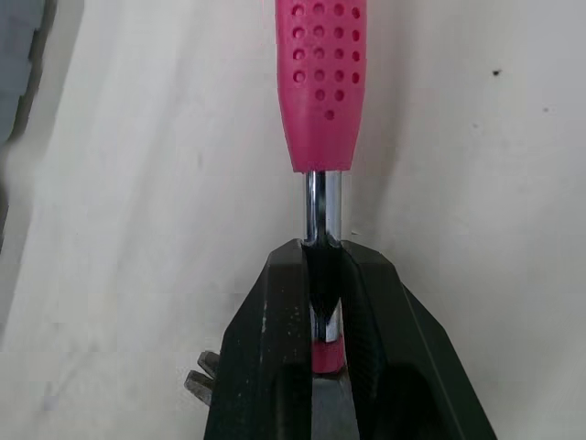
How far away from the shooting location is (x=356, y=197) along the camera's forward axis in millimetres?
107

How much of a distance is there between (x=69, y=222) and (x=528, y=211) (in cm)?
15.9

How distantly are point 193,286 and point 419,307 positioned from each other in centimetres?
8.4

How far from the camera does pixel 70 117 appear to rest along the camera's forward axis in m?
0.14

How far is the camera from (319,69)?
8.2 cm

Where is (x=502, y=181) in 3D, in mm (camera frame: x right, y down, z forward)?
(57, -12, 96)

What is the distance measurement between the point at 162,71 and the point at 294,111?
66mm

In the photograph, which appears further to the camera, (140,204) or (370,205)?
(140,204)

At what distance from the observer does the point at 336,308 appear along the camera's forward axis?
3.67 inches

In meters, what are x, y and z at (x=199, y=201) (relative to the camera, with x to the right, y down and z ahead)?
(-0.033, -0.008, 0.124)

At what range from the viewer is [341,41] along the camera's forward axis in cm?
8.2

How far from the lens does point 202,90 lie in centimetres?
12.0

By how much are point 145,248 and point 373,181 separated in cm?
8.6

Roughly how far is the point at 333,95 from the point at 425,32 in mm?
39

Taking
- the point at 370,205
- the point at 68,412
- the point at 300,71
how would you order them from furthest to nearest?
1. the point at 68,412
2. the point at 370,205
3. the point at 300,71

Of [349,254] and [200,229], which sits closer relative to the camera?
[349,254]

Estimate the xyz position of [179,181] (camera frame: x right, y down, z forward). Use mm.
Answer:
(-40, -15, 125)

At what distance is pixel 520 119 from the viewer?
0.09 metres

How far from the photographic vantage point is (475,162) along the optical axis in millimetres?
98

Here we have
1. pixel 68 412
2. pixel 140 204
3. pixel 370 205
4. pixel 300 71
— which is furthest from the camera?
pixel 68 412

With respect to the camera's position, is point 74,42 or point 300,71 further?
point 74,42

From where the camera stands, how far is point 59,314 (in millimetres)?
148

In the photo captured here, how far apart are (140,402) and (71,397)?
3.6cm
